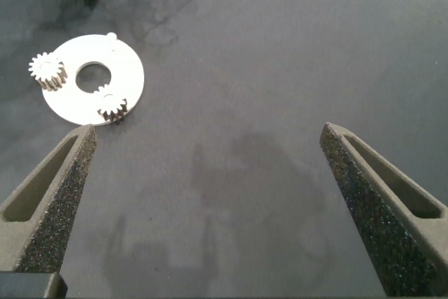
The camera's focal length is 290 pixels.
**Can you tell whether the silver planetary gear at (x=47, y=68) is broader than 0.1 m?**
no

**I want to know how far the silver planetary gear at (x=47, y=68) is from the camera. Give it in m. Digits only.**
0.380

